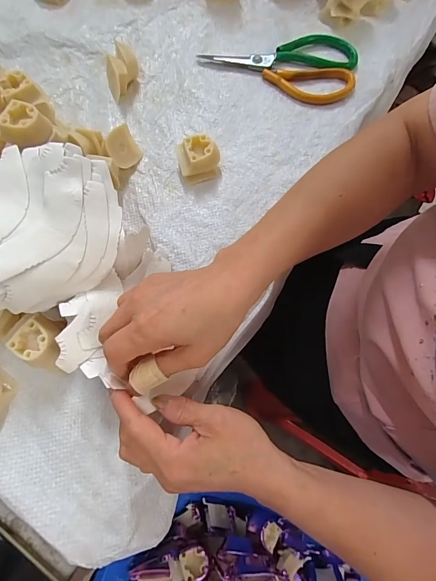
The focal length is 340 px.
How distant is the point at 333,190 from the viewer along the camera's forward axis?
0.856 feet

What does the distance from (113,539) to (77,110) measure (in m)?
0.459

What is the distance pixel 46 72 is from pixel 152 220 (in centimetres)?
27.0

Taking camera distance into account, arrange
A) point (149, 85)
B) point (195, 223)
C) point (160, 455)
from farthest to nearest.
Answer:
1. point (149, 85)
2. point (195, 223)
3. point (160, 455)

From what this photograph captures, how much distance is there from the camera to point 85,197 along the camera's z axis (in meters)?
0.284

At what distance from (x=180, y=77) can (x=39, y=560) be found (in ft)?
1.693

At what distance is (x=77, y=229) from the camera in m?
0.278

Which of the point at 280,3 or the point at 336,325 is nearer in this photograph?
the point at 336,325

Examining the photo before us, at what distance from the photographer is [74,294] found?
11.29 inches

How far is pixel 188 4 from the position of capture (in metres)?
0.467

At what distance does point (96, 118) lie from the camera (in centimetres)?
41.3

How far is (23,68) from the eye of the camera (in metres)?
0.442

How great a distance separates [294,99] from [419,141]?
0.661 ft

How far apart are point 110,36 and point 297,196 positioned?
0.373m

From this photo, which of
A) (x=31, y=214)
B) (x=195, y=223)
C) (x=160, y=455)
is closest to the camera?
(x=160, y=455)

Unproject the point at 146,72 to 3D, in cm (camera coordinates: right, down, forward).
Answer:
(-9.1, -27.8, 43.0)

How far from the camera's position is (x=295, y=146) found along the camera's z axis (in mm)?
391

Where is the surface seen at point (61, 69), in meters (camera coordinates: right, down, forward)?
(-0.203, -0.288, 0.439)

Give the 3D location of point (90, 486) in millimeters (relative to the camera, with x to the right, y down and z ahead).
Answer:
(-107, 164, 281)

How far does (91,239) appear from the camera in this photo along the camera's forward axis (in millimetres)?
282

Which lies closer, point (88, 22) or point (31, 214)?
point (31, 214)

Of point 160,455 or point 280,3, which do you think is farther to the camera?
point 280,3

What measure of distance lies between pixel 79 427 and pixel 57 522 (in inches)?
2.81
